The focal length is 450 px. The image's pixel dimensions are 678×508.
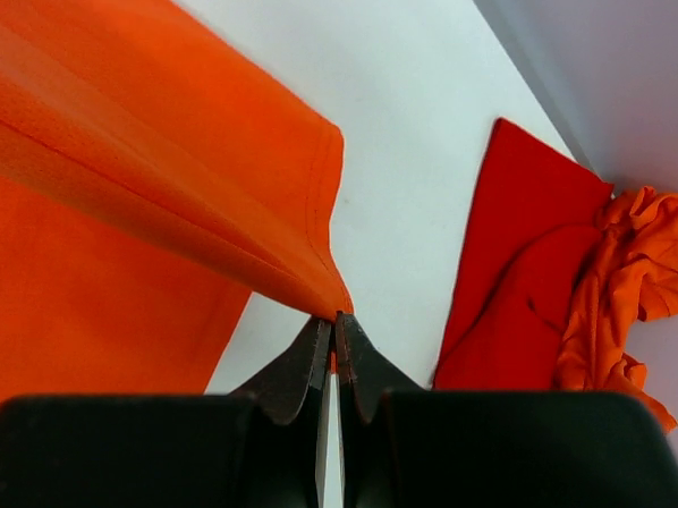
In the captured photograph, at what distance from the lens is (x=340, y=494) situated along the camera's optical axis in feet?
0.197

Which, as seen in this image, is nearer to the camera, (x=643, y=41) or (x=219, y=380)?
(x=219, y=380)

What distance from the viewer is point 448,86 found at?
1.036ft

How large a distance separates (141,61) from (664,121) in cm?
38.2

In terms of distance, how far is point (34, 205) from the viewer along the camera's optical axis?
0.645 ft

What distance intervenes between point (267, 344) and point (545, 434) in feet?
0.869

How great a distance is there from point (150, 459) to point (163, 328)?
22.7 cm

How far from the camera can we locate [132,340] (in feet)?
0.764

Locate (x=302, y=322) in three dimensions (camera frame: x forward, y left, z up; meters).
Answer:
(0.295, 0.024, -0.045)

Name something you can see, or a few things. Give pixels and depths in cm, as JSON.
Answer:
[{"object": "orange cloth", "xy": [144, 137], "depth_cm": 20.6}]

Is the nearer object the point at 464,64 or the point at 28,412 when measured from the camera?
the point at 28,412

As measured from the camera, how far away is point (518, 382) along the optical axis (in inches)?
14.24

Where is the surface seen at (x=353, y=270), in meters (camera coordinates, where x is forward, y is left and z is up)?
(0.309, -0.010, -0.011)

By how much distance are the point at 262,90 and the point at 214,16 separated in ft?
0.136

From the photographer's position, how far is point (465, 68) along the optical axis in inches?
12.61

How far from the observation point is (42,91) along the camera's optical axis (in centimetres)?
17.6

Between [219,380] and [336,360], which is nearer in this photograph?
[336,360]

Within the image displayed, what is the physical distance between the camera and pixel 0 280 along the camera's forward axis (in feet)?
0.643
